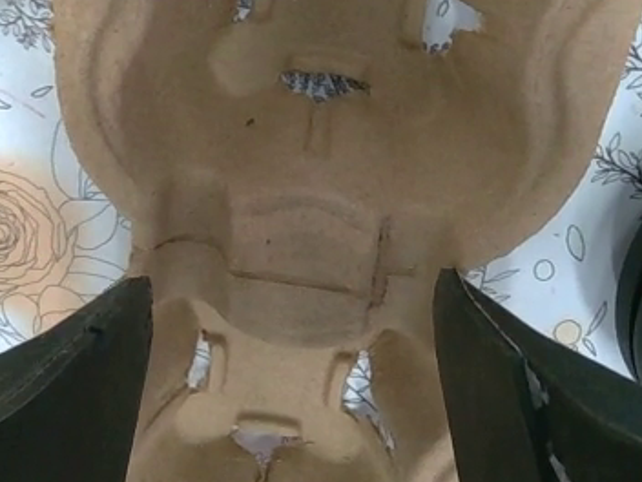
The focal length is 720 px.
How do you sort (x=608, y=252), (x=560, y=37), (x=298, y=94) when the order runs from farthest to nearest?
(x=608, y=252) > (x=298, y=94) > (x=560, y=37)

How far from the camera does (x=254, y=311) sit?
154 millimetres

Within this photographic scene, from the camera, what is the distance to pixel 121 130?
0.139 metres

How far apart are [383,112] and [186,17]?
5.2cm

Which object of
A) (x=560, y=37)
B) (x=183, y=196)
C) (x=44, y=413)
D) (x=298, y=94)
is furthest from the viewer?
(x=298, y=94)

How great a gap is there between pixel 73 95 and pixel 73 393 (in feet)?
0.197

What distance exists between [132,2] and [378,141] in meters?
0.062

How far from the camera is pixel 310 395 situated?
0.711 feet

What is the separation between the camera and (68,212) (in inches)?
7.50

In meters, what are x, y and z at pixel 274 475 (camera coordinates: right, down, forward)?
(-0.014, 0.068, 0.212)

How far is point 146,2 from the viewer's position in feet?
0.430

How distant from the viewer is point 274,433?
0.223m

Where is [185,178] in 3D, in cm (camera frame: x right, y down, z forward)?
(-2.8, -1.3, 14.9)

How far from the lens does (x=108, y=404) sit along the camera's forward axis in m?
0.118

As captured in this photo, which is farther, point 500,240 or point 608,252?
point 608,252

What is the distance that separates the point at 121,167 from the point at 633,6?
100 millimetres

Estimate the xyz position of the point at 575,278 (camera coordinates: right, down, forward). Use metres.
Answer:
(0.070, 0.010, 0.201)

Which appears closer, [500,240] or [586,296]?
[500,240]

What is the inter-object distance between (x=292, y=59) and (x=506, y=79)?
55 millimetres

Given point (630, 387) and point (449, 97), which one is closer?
point (630, 387)

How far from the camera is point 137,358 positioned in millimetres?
139

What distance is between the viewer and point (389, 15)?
0.549 ft

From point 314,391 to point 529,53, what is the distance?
0.122m
